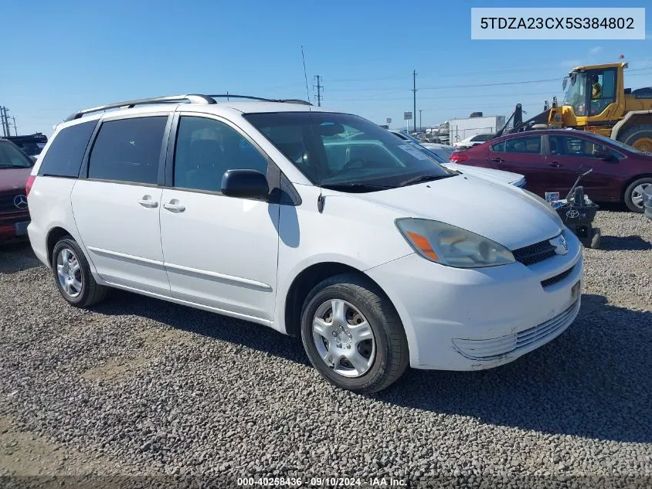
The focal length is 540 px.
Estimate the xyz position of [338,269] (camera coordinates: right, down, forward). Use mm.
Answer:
(78, 151, 3328)

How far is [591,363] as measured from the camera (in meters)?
3.56

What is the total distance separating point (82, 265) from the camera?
194 inches

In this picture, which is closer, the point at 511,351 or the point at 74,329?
the point at 511,351

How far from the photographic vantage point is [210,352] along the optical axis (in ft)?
13.2

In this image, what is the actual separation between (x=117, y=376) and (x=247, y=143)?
1845 mm

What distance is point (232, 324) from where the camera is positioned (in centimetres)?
455

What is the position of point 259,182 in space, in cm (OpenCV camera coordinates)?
(-42, -39, 341)

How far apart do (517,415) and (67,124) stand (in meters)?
4.73

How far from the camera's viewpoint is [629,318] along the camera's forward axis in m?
4.28

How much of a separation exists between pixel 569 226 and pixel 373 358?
15.0 ft

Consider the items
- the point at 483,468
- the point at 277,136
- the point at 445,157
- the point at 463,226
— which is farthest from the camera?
the point at 445,157

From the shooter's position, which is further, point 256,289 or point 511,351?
point 256,289

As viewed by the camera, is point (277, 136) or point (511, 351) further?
point (277, 136)

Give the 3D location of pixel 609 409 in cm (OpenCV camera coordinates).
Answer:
(158, 92, 302)

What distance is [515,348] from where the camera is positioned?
9.94 feet

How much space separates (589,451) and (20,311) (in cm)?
499

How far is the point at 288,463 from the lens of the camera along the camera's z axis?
2711 mm

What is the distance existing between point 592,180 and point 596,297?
4998 mm

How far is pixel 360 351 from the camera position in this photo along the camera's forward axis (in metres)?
3.24

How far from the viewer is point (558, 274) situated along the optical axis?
10.5 feet

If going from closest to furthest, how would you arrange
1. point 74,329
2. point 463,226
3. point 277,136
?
point 463,226
point 277,136
point 74,329

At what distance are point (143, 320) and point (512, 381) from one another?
10.2 ft
